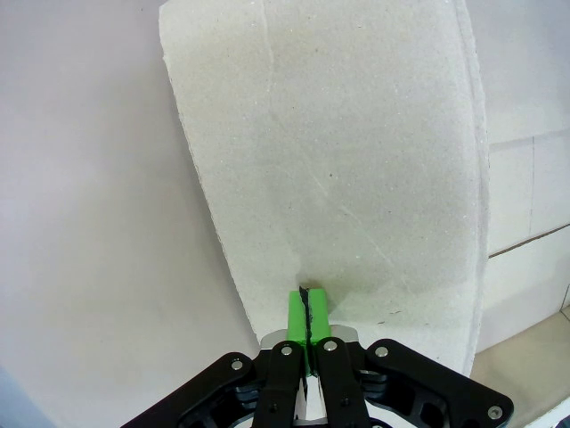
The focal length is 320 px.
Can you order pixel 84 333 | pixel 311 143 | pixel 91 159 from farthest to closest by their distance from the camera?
pixel 84 333 > pixel 91 159 > pixel 311 143

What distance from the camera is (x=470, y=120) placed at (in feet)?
0.368

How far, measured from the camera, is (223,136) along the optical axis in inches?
5.25

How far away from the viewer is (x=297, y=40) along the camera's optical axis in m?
0.113

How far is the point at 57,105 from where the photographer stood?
16.9 centimetres

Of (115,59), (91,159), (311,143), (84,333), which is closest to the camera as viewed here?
(311,143)

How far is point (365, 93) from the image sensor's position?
11.7cm

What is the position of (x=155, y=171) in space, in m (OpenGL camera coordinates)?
(-0.080, 0.029, -0.191)

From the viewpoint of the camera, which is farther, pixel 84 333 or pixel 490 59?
pixel 84 333

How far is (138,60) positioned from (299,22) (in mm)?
110

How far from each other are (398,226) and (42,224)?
9.55 inches

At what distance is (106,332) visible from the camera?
235mm

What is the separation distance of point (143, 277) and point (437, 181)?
0.199 metres

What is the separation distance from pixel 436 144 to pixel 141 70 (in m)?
0.166

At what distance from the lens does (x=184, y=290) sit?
222 millimetres

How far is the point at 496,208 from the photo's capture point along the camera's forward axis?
0.212m

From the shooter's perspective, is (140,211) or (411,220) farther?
(140,211)

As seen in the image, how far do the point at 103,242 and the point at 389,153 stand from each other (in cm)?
19.5

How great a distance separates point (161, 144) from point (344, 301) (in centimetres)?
13.9

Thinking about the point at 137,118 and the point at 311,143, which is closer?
the point at 311,143

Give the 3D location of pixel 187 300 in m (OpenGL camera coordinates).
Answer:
(-0.071, -0.061, -0.226)

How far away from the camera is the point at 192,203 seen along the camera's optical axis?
0.200m

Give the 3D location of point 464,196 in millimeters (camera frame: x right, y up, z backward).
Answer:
(78, 9, -124)
